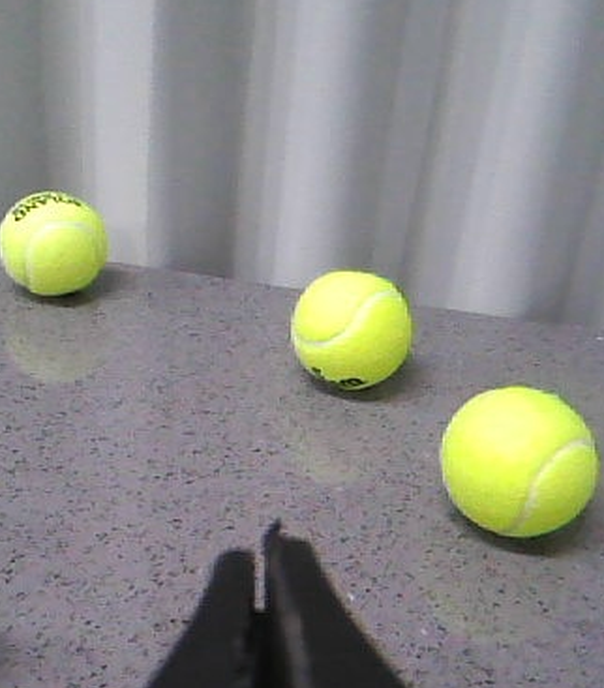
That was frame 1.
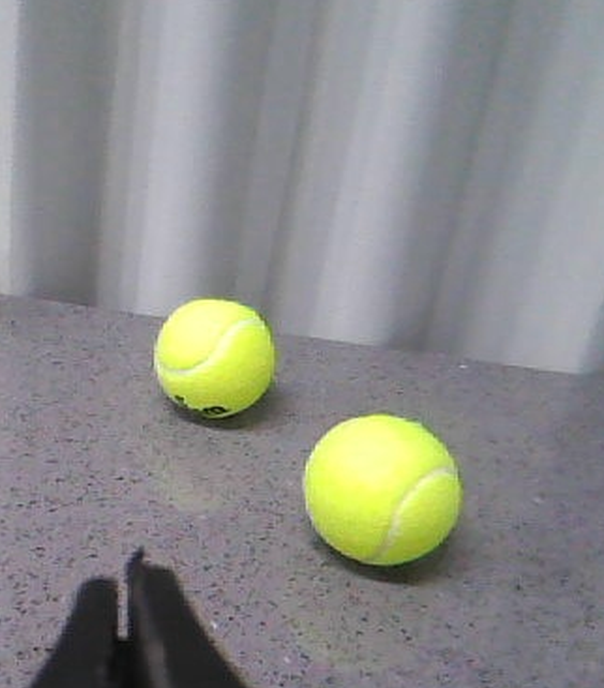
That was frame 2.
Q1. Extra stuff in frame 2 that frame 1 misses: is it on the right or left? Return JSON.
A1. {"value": "right"}

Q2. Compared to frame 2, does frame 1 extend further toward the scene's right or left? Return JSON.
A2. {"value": "left"}

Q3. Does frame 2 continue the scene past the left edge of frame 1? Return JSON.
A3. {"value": "no"}

